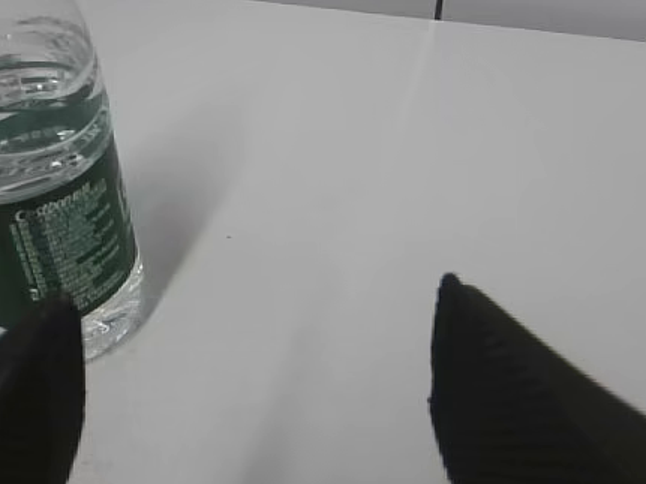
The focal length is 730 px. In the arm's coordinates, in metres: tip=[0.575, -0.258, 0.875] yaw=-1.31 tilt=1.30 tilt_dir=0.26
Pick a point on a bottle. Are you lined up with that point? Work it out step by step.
Bottle: at (20, 143)
Where the gripper would land if lowered vertically: below the picture
Error right in the picture ~ -0.063 m
Error up in the picture ~ 0.084 m
Picture right, in the arm's axes = (cos(yaw), sin(yaw)) = (cos(-1.31), sin(-1.31)) = (0.258, -0.966)
Picture up, in the arm's axes = (-sin(yaw), cos(yaw)) = (0.966, 0.258)
Move = error right * picture right + error up * picture up = -0.063 * (0.258, -0.966) + 0.084 * (0.966, 0.258) = (0.065, 0.083) m
Target = tip + move = (0.575, -0.258) + (0.065, 0.083) = (0.640, -0.175) m
Distance to move = sqrt(0.065**2 + 0.083**2) = 0.105 m
Lined up (within 0.02 m)? 0.105 >= 0.02, so no
